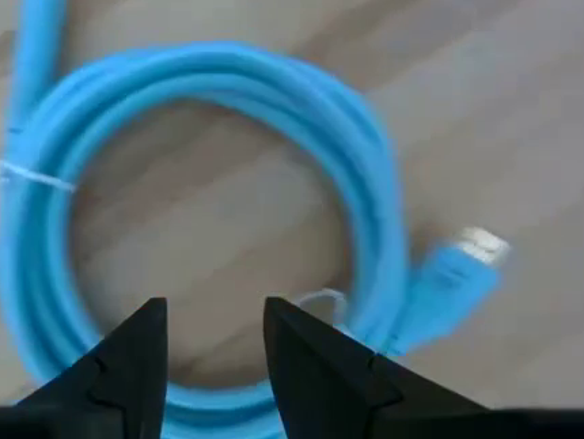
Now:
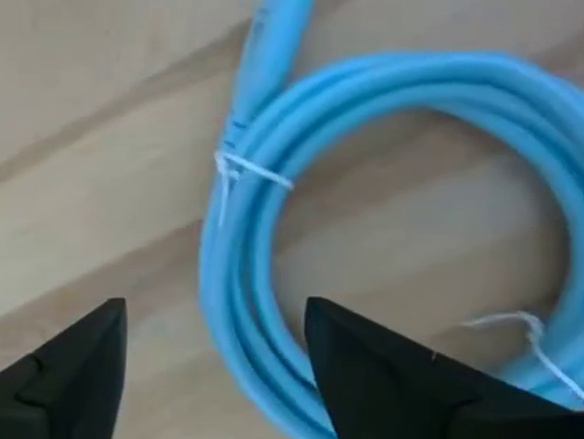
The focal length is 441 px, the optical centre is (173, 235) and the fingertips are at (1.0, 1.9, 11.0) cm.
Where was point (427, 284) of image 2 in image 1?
[238, 276]
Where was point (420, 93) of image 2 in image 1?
[176, 85]
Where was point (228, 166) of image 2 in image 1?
[1, 174]
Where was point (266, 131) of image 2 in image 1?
[36, 134]
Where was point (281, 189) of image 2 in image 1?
[62, 193]
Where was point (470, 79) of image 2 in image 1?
[218, 68]
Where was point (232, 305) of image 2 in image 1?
[36, 322]
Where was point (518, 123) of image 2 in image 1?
[277, 108]
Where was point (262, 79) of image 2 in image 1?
[26, 81]
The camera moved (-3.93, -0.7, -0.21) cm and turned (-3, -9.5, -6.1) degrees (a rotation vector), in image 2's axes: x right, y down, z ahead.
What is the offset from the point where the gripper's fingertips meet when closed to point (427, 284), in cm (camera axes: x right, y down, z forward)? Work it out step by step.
In image 1: (238, 276)
Lens distortion: small
With the camera's turn undone = (238, 276) rotated by (3, 9.5, 6.1) degrees = (311, 265)
Disparity in x = 311 - 427 = -116 px
Pixels from centre = 311 - 173 = 138 px
Depth = (focal length * move right - pixels from centre * move ahead) / disparity = (441 * (-3.93) - 138 * (-0.21)) / (-116) = (-1733.13 - (-28.98)) / (-116) = -1704.15 / (-116) = 14.7 cm
Right of the camera = (x - centre x) * depth / focal length = (427 - 173) * 14.7 / 441 = 8.5 cm
Down from the camera = (y - centre y) * depth / focal length = (284 - 235) * 14.7 / 441 = 1.6 cm
From the fingertips = (right, down, depth) - fingertips = (8.5, 1.6, 14.7) - (1.0, 1.9, 11.0) = (7.5, -0.3, 3.7) cm
Would the fingertips close on that exact spot? no
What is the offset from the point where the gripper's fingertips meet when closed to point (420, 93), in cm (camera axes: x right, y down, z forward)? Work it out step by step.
In image 1: (176, 85)
Lens distortion: small
With the camera's turn undone = (176, 85) rotated by (3, 9.5, 6.1) degrees = (269, 61)
Disparity in x = 269 - 420 = -151 px
Pixels from centre = 269 - 173 = 96 px
Depth = (focal length * move right - pixels from centre * move ahead) / disparity = (441 * (-3.93) - 96 * (-0.21)) / (-151) = (-1733.13 - (-20.16)) / (-151) = -1712.97 / (-151) = 11.3 cm
Right of the camera = (x - centre x) * depth / focal length = (420 - 173) * 11.3 / 441 = 6.3 cm
Down from the camera = (y - centre y) * depth / focal length = (93 - 235) * 11.3 / 441 = -3.6 cm
From the fingertips = (right, down, depth) - fingertips = (6.3, -3.6, 11.3) - (1.0, 1.9, 11.0) = (5.3, -5.5, 0.3) cm
Would the fingertips close on that exact spot? no
